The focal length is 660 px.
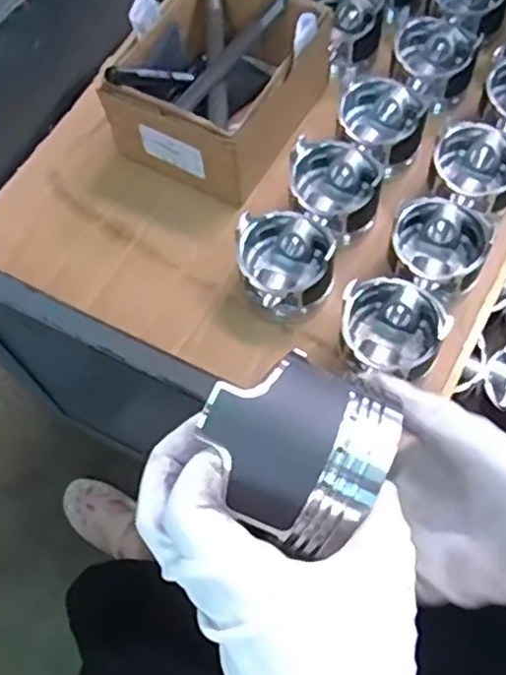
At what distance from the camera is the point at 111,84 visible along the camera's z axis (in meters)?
0.64

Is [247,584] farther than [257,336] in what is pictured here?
No

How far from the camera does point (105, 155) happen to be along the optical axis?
27.89 inches

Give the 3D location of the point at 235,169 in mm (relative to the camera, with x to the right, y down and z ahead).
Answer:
(-15, -157, 638)

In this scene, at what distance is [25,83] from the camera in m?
0.69

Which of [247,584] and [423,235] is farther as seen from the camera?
[423,235]

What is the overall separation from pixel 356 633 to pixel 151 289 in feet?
1.56

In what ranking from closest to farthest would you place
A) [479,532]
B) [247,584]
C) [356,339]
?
[247,584] < [479,532] < [356,339]

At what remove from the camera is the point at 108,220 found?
0.69 metres

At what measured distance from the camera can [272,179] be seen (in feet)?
2.24

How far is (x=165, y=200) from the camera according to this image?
0.69m

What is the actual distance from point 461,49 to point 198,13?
0.915 ft

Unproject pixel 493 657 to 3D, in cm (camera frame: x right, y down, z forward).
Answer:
(13.9, 18.5, 36.3)

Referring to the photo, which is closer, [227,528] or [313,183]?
[227,528]

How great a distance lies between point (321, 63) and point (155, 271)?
282 mm

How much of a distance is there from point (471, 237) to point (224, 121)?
0.28 meters

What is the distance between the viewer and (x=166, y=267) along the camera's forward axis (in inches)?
26.13

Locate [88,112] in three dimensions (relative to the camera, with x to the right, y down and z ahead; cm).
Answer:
(-17.3, -23.5, 72.7)

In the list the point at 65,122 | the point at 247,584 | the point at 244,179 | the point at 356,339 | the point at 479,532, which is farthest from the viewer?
the point at 65,122

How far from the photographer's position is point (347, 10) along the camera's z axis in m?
0.76

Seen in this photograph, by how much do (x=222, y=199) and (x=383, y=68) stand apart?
0.874ft

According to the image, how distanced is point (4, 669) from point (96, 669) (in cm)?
56.8

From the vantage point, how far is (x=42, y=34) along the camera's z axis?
683mm
